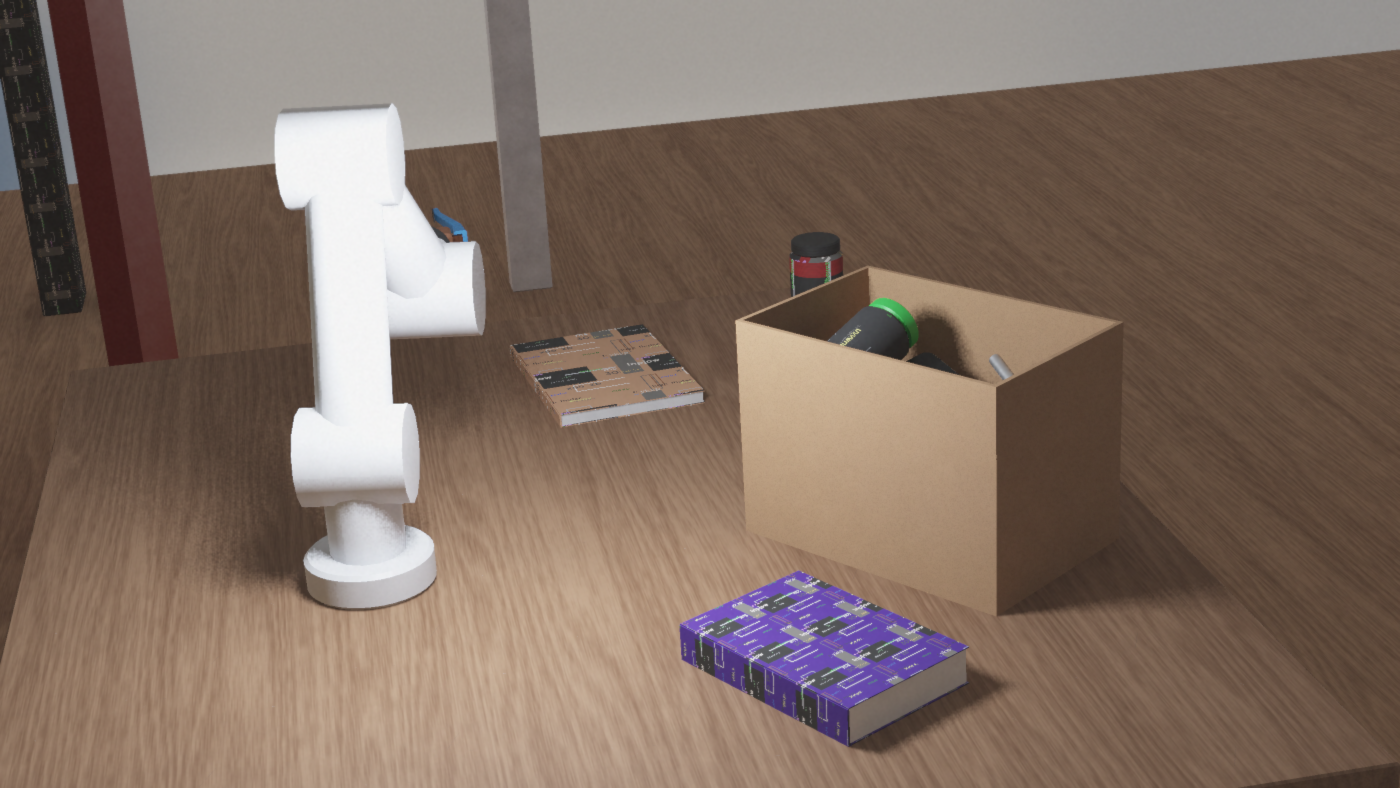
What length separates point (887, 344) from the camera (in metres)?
1.970

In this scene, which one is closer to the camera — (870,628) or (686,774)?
(686,774)

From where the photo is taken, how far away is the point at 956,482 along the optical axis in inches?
72.12

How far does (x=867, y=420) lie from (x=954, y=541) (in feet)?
0.443

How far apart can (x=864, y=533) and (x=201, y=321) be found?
3.424m

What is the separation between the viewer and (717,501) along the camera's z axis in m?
2.111

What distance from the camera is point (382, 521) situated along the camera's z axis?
1927 millimetres

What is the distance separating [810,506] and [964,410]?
0.230 metres

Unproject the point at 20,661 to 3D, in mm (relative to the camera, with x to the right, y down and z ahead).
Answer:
(-613, 241, 1868)

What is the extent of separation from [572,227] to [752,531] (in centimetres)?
365.9

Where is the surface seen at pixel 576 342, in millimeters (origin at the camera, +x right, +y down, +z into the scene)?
(-151, -63, 2533)

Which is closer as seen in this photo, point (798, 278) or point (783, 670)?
point (783, 670)

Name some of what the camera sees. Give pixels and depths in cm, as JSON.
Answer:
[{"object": "book", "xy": [824, 656], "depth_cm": 172.5}]

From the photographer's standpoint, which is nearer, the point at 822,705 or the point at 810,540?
the point at 822,705

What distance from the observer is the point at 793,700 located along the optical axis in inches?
66.75

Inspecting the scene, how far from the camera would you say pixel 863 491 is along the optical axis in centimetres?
191.5

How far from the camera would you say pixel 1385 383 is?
427.1cm

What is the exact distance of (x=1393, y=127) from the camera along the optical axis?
20.102ft
